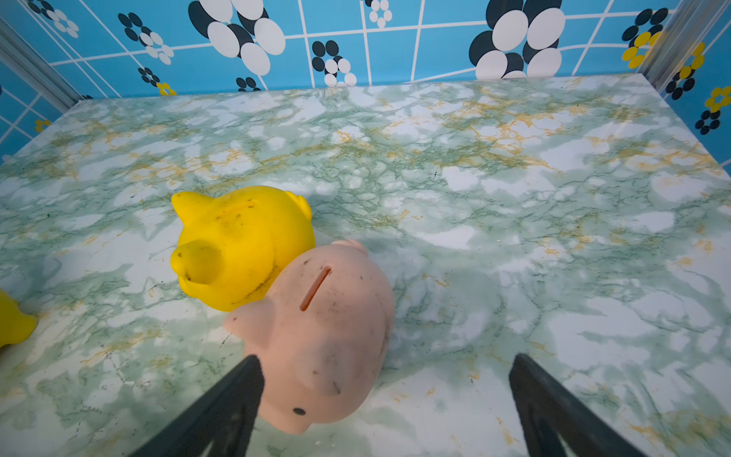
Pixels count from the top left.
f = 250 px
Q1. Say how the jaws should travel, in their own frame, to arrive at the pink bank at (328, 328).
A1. Left: 3.1cm, down: 3.1cm, forward: 4.6cm.

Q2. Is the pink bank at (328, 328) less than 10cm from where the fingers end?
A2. Yes.

